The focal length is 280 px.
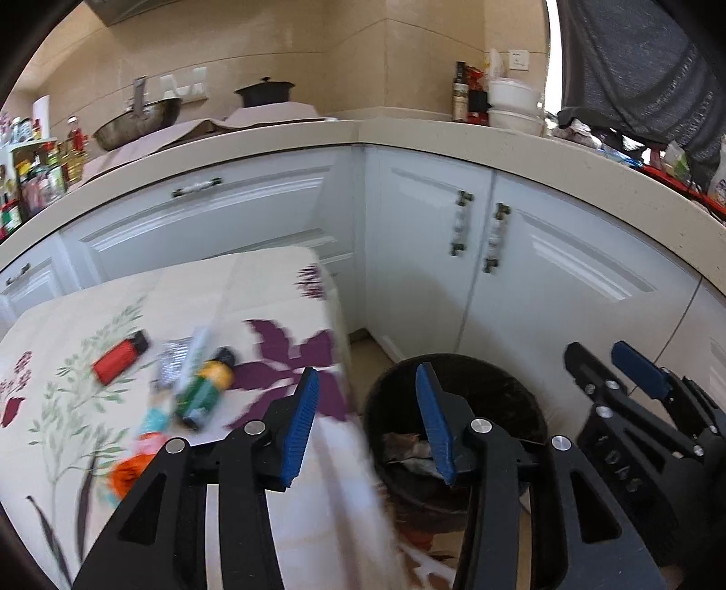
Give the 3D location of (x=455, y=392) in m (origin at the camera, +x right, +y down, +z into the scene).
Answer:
(0.157, 0.155, 0.460)

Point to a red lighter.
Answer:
[119,359]

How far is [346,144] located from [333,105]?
19.48 inches

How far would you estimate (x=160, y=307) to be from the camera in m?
0.266

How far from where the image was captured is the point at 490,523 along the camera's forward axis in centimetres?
4.1

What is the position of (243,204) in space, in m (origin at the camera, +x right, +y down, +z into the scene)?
(-0.285, -0.231, 0.570)

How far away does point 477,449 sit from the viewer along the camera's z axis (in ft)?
0.226

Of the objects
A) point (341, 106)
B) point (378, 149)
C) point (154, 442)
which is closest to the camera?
point (154, 442)

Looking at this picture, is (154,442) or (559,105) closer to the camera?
(154,442)

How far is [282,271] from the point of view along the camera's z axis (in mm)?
324

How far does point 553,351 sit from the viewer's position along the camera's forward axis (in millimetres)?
361

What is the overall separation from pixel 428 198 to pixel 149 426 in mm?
552

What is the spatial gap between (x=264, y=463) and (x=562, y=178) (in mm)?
376

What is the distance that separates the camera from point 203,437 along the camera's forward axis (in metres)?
0.149

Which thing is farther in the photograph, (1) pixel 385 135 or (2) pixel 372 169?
(2) pixel 372 169

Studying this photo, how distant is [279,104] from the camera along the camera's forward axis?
2.066 feet

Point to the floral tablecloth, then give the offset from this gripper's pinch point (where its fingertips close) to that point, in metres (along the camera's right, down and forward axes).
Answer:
(272, 291), offset (-0.101, -0.049, 0.158)

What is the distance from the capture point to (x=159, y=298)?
0.280m

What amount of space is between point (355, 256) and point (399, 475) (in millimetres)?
618
